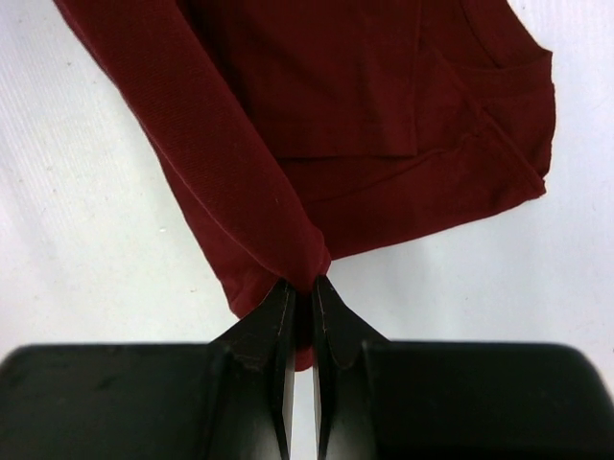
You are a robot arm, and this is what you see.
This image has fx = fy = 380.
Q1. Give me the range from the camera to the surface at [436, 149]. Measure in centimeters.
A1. The depth is 25.6 centimeters.

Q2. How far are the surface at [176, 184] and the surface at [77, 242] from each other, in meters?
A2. Around 0.103 meters.

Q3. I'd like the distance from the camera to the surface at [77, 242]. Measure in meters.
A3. 0.294 meters or so.

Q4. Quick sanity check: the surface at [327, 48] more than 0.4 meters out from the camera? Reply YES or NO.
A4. NO

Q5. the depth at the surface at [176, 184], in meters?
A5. It's roughly 0.264 meters from the lens.

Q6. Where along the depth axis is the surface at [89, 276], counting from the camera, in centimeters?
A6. The depth is 30.2 centimeters.

